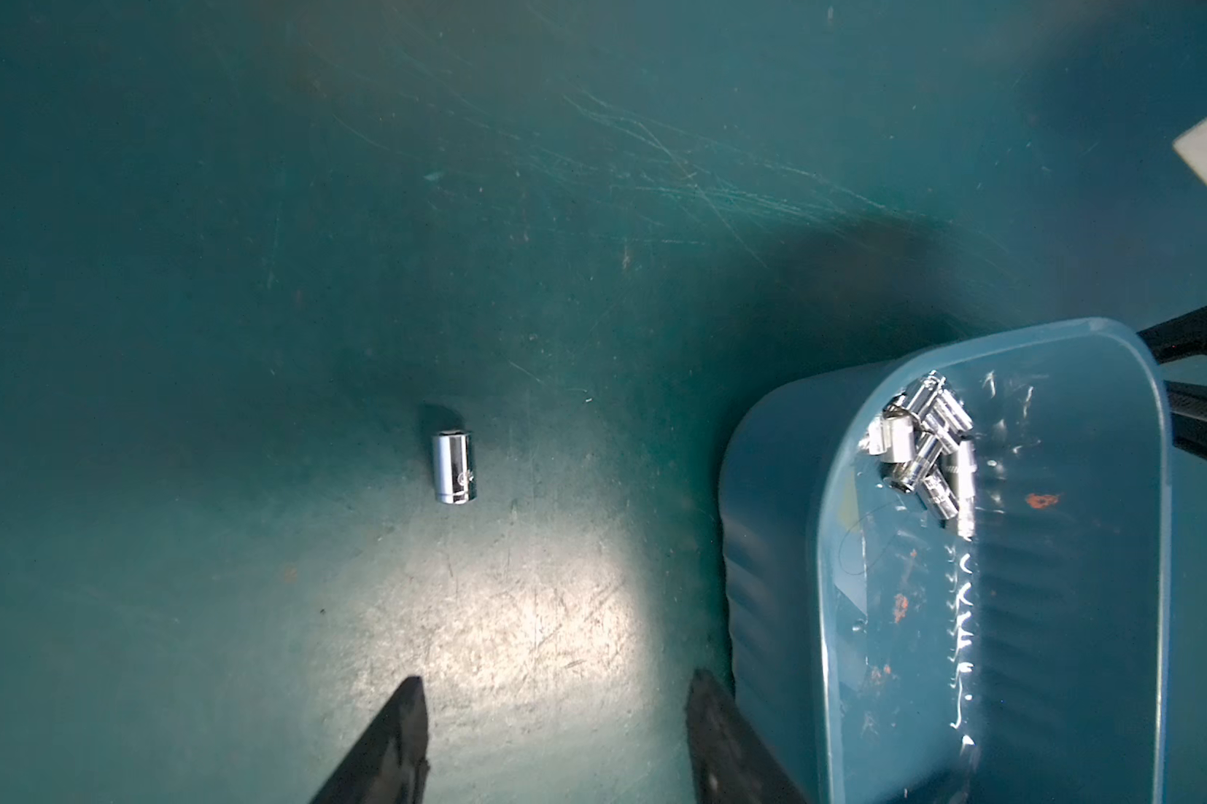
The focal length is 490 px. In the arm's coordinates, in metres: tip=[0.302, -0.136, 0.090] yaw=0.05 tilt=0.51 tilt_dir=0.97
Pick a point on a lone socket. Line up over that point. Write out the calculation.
Lone socket: at (453, 466)
Spot straight below the gripper: (489, 526)
Error right in the picture ≈ -0.012 m
Error up in the picture ≈ 0.023 m
Picture right, in the arm's axes = (cos(yaw), sin(yaw)) = (cos(0.05), sin(0.05)) = (0.999, 0.050)
Picture up, in the arm's axes = (-sin(yaw), cos(yaw)) = (-0.050, 0.999)
Move = error right * picture right + error up * picture up = -0.012 * (0.999, 0.050) + 0.023 * (-0.050, 0.999) = (-0.013, 0.022) m
Goal = tip + move = (0.302, -0.136) + (-0.013, 0.022) = (0.289, -0.114) m
Length of the move = sqrt((-0.013)^2 + 0.022^2) = 0.026 m
Lined up before moving (within 0.02 m)? 0.026 >= 0.02, so no
